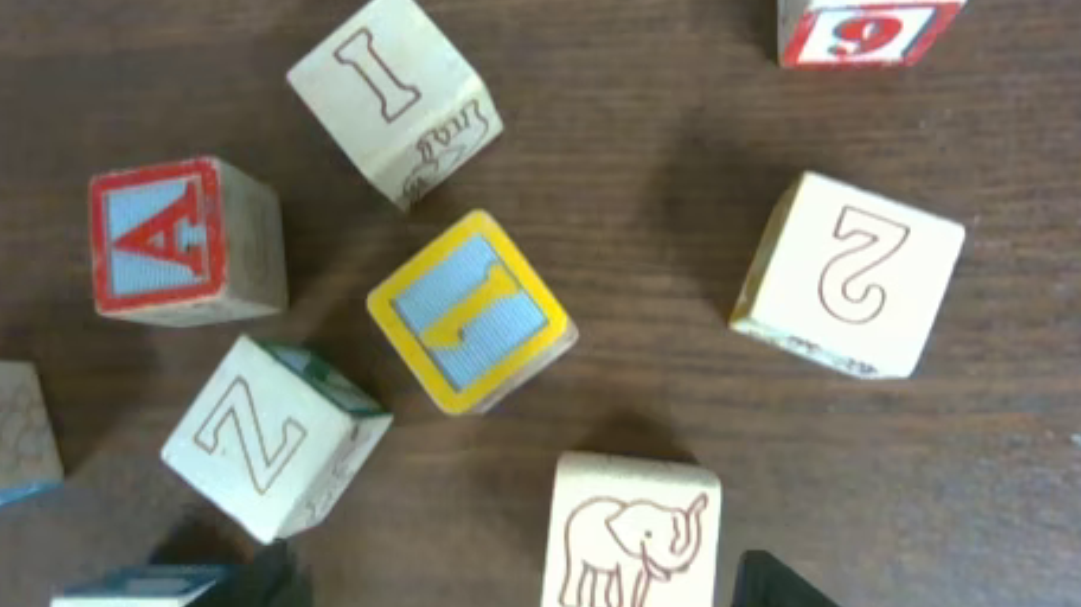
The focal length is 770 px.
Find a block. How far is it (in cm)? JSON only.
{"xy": [385, 81], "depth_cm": 15.6}
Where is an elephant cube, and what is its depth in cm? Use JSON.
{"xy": [631, 548], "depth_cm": 14.0}
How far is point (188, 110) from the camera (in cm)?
19.6
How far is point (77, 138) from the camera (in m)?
0.20
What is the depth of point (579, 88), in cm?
18.3
